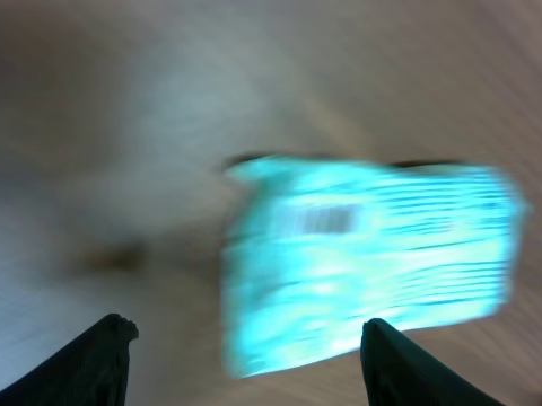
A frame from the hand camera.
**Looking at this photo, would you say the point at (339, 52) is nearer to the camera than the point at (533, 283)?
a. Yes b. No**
a. Yes

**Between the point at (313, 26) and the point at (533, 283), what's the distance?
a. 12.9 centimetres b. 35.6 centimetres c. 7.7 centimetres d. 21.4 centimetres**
d. 21.4 centimetres

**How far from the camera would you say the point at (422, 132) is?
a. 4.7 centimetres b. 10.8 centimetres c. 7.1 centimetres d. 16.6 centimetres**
d. 16.6 centimetres

